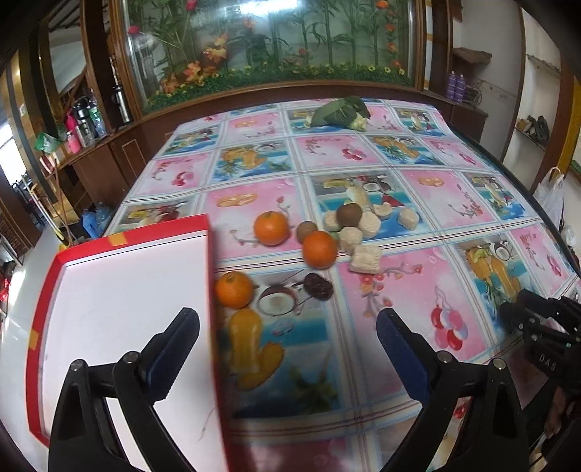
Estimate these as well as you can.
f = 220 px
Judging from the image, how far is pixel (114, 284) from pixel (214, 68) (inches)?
50.9

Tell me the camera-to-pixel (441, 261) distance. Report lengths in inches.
7.7

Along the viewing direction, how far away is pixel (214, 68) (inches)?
36.2

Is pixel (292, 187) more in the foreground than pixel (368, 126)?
Yep

